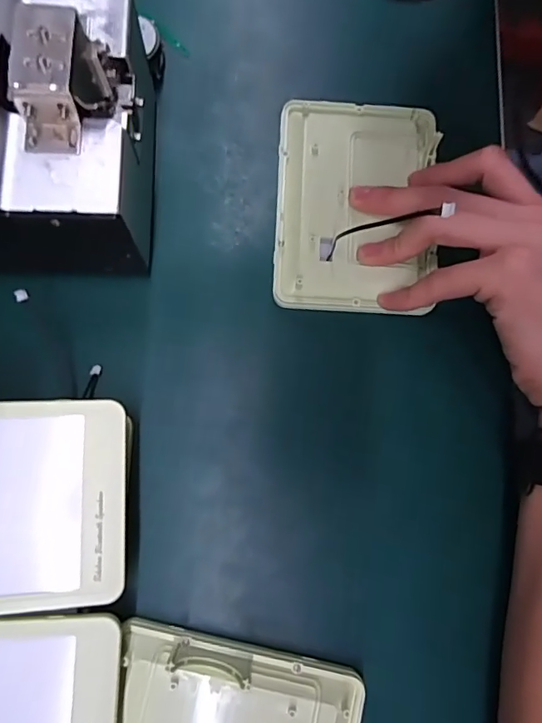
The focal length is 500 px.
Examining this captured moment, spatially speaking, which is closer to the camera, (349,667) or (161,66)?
(349,667)

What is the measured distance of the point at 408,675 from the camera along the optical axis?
272mm

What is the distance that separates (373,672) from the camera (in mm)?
273

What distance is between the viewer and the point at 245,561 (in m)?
0.282

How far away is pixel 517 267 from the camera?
236 millimetres

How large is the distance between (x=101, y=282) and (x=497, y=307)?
22.3cm

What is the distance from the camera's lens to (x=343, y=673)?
0.881 ft

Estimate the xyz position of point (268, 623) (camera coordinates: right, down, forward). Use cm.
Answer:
(-0.1, 14.5, 28.0)

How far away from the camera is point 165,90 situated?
33.3 centimetres

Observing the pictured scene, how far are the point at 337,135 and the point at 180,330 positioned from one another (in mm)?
155

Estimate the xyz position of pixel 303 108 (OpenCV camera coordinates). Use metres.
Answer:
(0.020, -0.161, 0.321)

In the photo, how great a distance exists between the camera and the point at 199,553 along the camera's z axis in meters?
0.282

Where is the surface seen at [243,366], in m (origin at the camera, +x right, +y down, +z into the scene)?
(-0.017, 0.003, 0.309)

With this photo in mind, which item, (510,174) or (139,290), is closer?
(510,174)

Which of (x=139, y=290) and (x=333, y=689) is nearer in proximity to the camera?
(x=333, y=689)

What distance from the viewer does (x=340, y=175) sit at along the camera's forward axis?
12.10 inches

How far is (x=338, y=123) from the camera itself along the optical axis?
0.319 meters

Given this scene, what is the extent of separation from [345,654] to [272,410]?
0.141 m

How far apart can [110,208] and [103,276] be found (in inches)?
3.12

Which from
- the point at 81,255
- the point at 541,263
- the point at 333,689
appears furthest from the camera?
the point at 81,255

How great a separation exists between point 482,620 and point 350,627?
0.071 metres

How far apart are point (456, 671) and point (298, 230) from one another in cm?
26.1

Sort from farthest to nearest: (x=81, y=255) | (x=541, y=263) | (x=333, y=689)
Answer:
(x=81, y=255)
(x=333, y=689)
(x=541, y=263)
